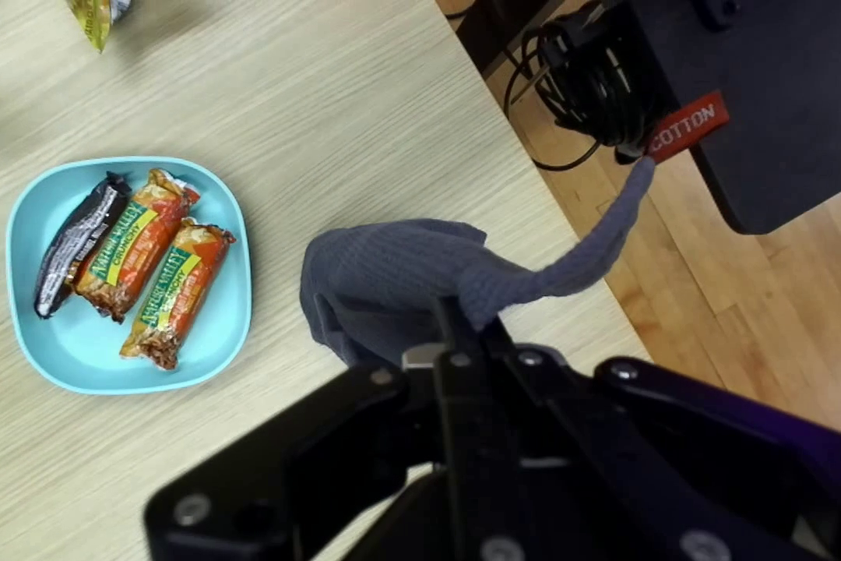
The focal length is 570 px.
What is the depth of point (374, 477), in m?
0.119
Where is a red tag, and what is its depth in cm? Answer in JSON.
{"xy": [699, 118], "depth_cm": 41.2}
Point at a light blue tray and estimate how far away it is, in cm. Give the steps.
Pixel: (69, 344)
Opposite edges: (7, 283), (249, 267)
Size in the image = sqrt((249 - 7)^2 + (283 - 267)^2) = 243 px
True size ≈ 18.6 cm
Depth = focal length * true size / size in the image = 570 * 18.6 / 243 = 43.6 cm
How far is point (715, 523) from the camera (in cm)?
7.3
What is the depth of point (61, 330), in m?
0.472
